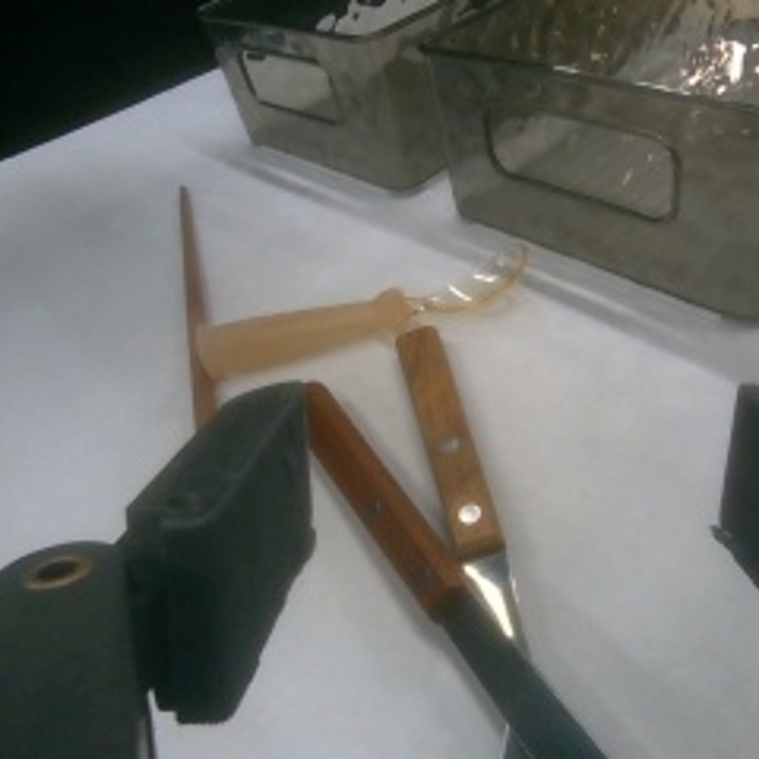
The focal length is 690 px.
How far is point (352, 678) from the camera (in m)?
0.170
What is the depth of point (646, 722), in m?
0.152
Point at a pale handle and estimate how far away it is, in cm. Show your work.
Position in the image: (267, 339)
Edges: (202, 355), (412, 310)
Span in the image = √((412 − 202)² + (355 − 310)²) = 215 px
Actual span ≈ 8.1 cm
Distance from the camera = focal length × actual span / span in the image = 690 × 8.1 / 215 = 26.0 cm
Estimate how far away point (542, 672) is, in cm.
16.4
